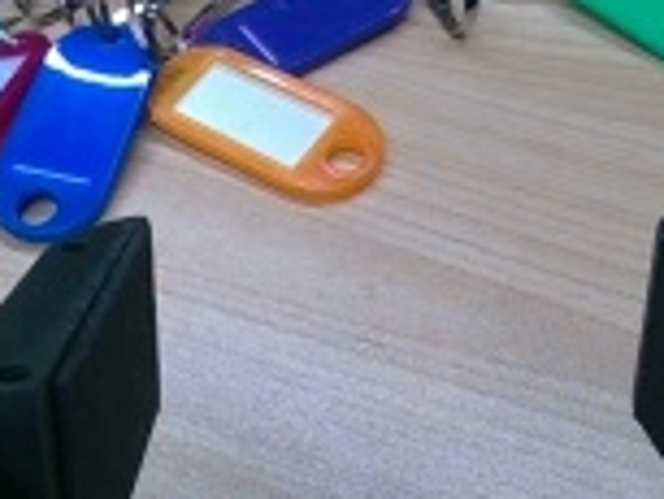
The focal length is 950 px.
Could you estimate how far the point at x=323, y=492 is from the camera (inches)?

5.1

Does the key tags near x=275, y=15 lie beyond 10 inches of the camera?

no

Need the farther of the point at x=310, y=384 and the point at x=292, y=193 from the camera.

point at x=292, y=193

So how much further back is the point at x=492, y=453 than the point at x=6, y=357, then (inches)?

2.3

How far is the point at x=93, y=219 from where the picture was taken (inches)?

6.3

